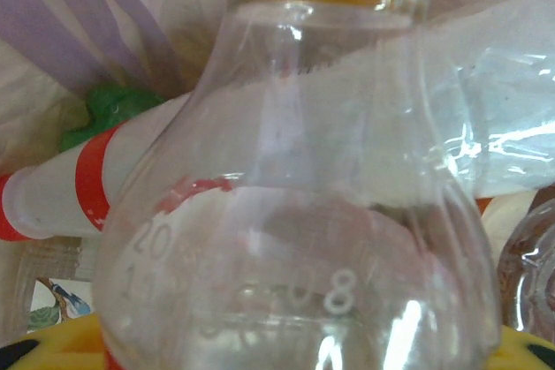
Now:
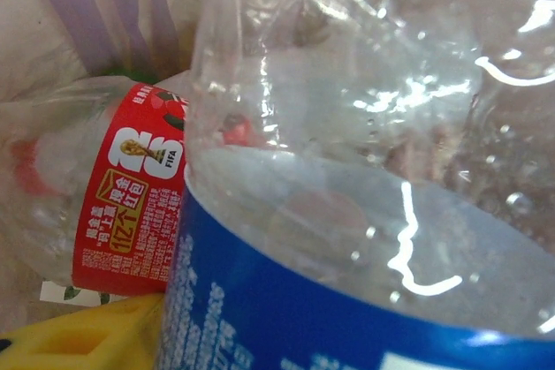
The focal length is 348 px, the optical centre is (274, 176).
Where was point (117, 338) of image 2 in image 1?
on the gripper
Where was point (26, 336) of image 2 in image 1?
on the gripper
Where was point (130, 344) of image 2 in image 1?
on the gripper
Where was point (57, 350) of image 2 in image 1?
on the gripper
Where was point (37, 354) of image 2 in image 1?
on the gripper
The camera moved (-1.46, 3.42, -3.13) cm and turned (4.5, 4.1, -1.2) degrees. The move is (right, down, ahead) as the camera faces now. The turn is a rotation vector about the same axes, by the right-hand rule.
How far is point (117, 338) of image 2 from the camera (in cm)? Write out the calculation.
Same point in image 1: it moves with the camera, so can't triangulate
Depth by eye ~ 6.4 cm
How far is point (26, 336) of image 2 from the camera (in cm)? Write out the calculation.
Same point in image 1: it moves with the camera, so can't triangulate
Depth by eye ~ 6.5 cm
